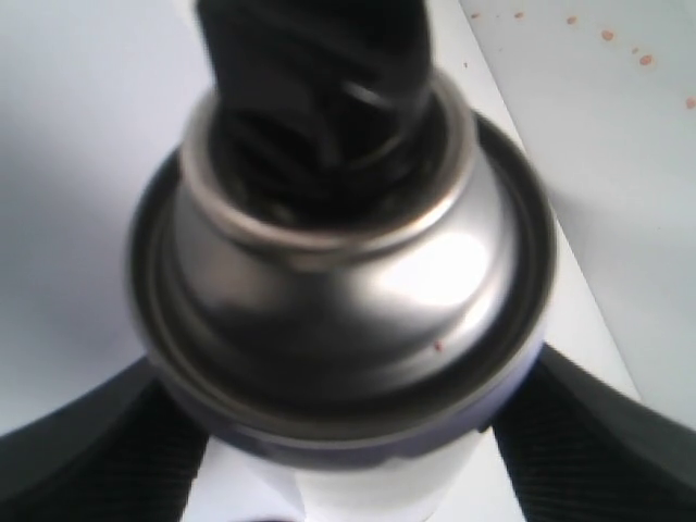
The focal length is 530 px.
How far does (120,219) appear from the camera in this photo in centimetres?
17.0

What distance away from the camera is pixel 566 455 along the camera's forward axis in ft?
0.297

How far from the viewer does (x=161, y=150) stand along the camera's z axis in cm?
18.5

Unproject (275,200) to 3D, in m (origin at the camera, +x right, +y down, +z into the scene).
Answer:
(-0.010, -0.005, 0.074)

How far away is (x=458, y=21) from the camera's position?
0.383m

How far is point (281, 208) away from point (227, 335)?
2.1 centimetres

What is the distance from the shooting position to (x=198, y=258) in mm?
80

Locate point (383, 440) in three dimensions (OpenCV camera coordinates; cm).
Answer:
(0.5, 2.8, 7.6)

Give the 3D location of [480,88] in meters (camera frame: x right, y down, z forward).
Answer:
(0.096, -0.110, 0.390)

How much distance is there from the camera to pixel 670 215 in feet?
1.331

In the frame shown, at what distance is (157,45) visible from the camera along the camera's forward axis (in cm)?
19.2

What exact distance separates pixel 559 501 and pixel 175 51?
0.183 m

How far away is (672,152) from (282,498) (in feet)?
1.130

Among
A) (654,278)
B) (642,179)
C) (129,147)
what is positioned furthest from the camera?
(654,278)

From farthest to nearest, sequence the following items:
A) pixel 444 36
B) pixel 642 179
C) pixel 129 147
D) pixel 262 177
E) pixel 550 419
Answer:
pixel 642 179 → pixel 444 36 → pixel 129 147 → pixel 550 419 → pixel 262 177

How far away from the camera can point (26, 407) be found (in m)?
0.141

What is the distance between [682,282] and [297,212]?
1.491ft

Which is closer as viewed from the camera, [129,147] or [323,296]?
[323,296]

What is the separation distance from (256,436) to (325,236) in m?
0.031

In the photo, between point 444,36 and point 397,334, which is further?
point 444,36

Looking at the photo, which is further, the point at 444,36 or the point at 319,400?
the point at 444,36

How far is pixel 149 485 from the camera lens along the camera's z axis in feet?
0.307

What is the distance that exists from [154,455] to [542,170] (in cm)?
40.4
